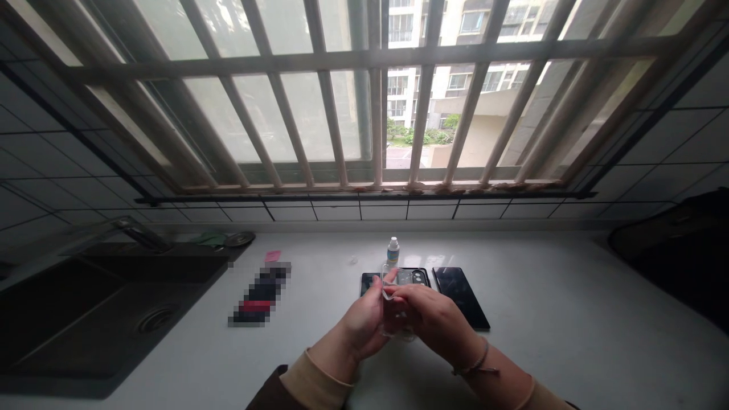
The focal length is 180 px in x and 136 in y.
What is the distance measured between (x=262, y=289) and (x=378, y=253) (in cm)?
30.8

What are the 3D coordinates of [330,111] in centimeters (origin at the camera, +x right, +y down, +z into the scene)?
(-8.6, -27.8, 40.2)

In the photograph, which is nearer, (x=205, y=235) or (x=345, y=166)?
(x=345, y=166)

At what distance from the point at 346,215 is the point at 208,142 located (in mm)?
448

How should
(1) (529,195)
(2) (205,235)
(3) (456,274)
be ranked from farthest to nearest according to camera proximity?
(2) (205,235)
(1) (529,195)
(3) (456,274)

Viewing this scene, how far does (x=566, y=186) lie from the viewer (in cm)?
50.9

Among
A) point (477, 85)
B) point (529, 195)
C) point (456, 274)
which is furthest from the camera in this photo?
point (529, 195)

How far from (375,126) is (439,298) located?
0.473m

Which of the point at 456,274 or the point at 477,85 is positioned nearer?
the point at 477,85

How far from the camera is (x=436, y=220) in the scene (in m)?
0.610

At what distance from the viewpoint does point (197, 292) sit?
1.521ft

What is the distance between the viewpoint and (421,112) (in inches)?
15.82

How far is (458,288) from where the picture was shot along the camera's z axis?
42.0 cm

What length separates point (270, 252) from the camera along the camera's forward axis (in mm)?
549

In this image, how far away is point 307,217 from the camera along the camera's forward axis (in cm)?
61.8

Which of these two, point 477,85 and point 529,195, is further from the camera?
point 529,195

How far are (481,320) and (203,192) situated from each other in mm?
851

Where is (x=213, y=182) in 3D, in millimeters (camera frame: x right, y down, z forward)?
(-476, -95, 554)

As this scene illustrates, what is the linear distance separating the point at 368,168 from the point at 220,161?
1.367 ft

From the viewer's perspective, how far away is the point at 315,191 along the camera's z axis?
549mm

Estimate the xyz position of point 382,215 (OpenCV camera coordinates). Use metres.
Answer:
(0.040, 0.043, 0.602)

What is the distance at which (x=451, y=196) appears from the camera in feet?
1.780

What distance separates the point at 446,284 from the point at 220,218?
0.757 metres
